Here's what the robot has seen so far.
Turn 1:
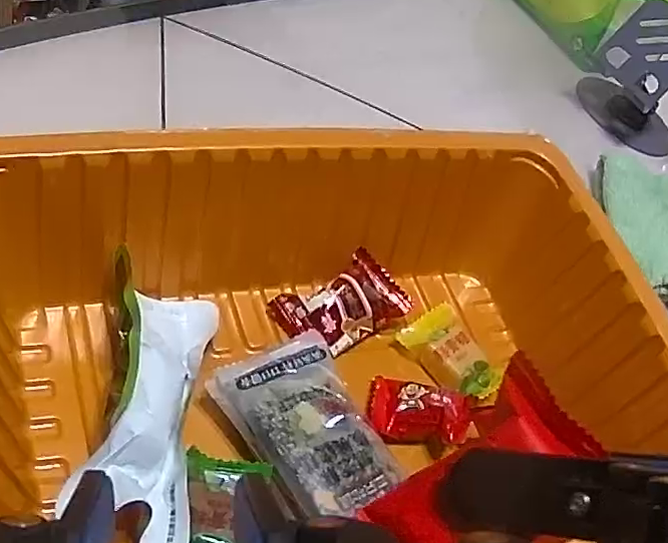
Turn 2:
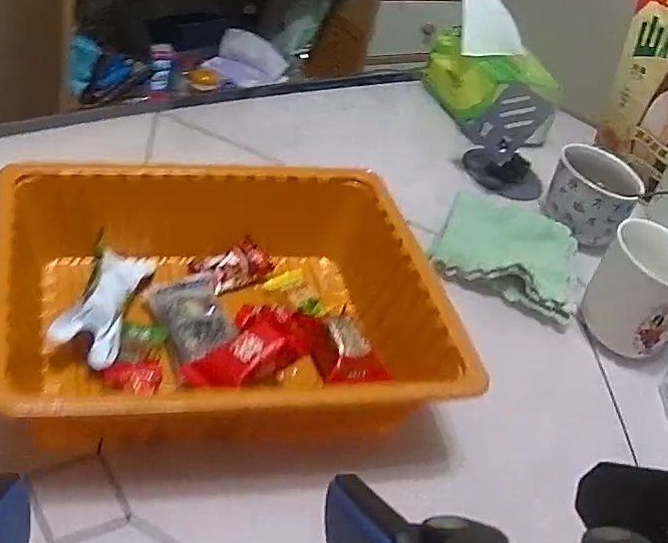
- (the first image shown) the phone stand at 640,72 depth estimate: 49.7 cm.
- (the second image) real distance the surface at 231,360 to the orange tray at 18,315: 12.5 cm.
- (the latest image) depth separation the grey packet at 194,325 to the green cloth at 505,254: 14.5 cm.
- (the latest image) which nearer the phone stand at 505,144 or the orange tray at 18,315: The orange tray.
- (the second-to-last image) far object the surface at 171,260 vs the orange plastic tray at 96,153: The surface at 171,260.
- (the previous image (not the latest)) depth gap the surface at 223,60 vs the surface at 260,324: 12.4 cm.
